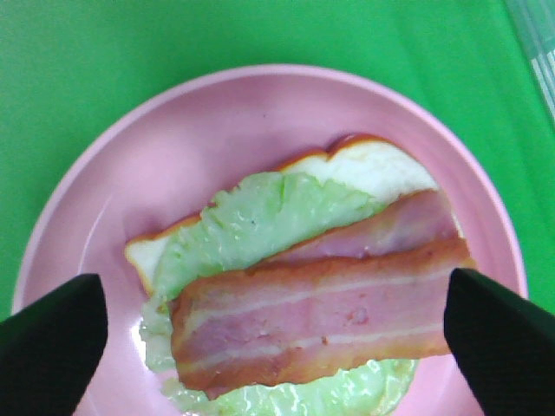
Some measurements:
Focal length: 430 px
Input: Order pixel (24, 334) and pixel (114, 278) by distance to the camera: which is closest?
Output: The closer one is pixel (24, 334).
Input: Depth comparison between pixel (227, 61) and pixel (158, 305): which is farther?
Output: Pixel (227, 61) is farther.
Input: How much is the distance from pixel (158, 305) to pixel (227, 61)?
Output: About 111mm, straight-line.
